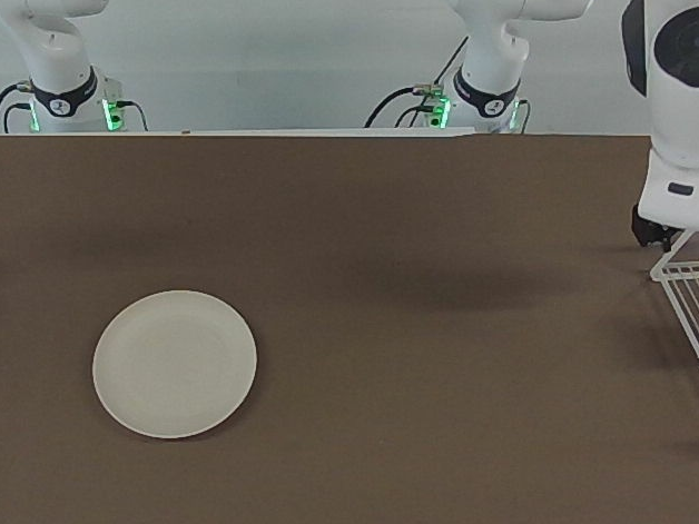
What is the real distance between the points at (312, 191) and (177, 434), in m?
0.482
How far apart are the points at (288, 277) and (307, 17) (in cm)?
96.3
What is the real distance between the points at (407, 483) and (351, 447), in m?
0.085
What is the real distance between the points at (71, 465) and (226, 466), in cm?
20.1
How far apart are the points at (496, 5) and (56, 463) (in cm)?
98.3
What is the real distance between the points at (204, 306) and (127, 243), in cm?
18.8
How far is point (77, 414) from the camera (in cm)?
92.6
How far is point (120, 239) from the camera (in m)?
1.104
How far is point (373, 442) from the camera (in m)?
0.917
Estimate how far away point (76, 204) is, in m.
1.145
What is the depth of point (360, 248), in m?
1.103
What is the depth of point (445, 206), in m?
1.164
